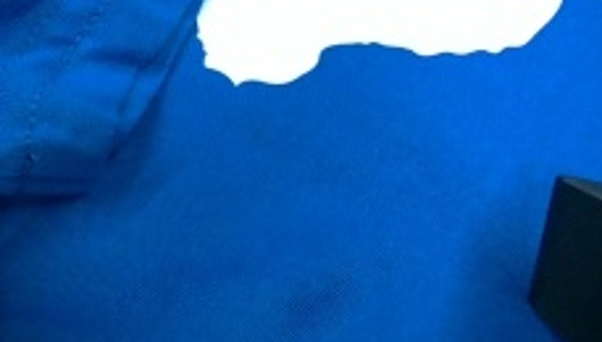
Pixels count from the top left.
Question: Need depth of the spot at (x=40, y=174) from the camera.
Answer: Approx. 8.2 cm

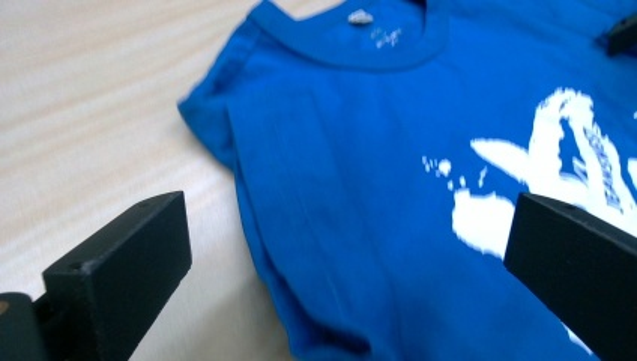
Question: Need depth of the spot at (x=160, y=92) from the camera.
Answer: Approx. 16.3 cm

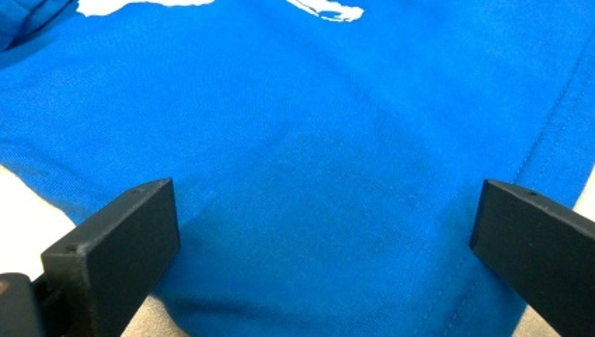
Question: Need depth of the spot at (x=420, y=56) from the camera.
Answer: Approx. 13.0 cm

